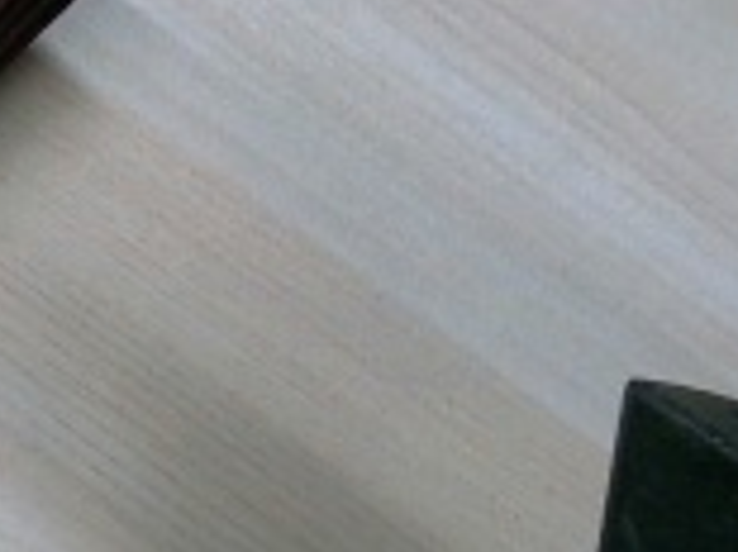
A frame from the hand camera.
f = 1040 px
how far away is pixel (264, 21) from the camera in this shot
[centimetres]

17.3 cm

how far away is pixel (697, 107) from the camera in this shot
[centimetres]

18.2 cm

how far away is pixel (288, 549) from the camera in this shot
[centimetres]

16.0 cm

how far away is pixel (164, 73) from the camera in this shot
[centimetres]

16.9 cm

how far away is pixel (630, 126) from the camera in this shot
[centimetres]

18.0 cm

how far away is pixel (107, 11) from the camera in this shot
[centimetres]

16.9 cm

